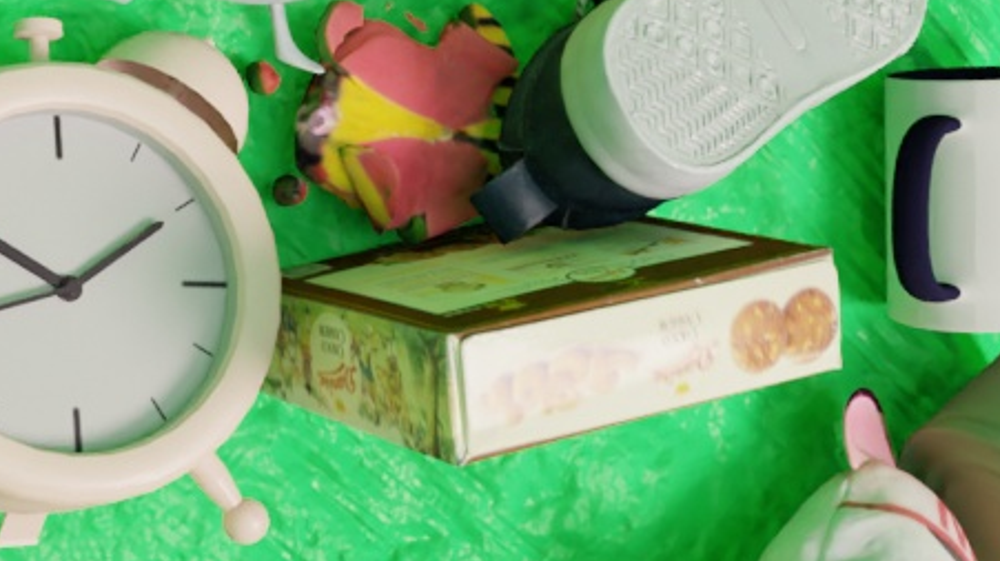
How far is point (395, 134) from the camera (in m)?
0.665
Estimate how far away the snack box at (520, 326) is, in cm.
66.1
